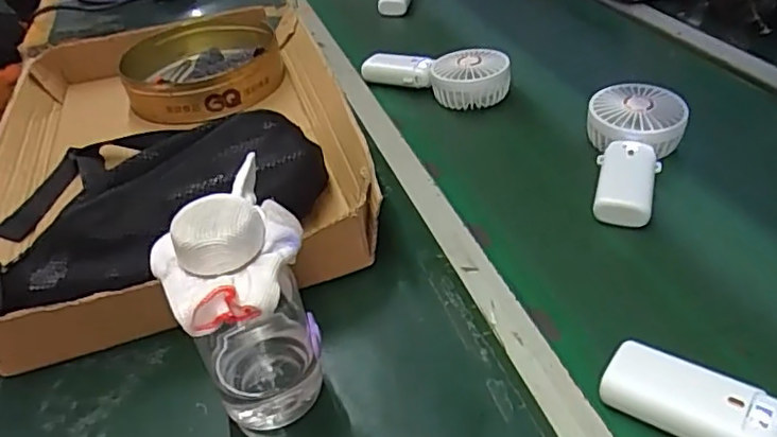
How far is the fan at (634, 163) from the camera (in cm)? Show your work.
Edge pixels: (637, 82), (637, 228)
True size ~ 13.6 cm
Size in pixels = 228 - 82 = 146 px
Focal length ~ 610 px
Distance = focal length * true size / size in pixels = 610 * 13.6 / 146 = 56.8 cm
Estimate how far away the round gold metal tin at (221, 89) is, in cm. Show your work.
Edge pixels: (126, 93), (280, 48)
True size ~ 19.5 cm
Size in pixels = sqrt((280 - 126)**2 + (93 - 48)**2) = 160 px
Distance = focal length * true size / size in pixels = 610 * 19.5 / 160 = 74.3 cm
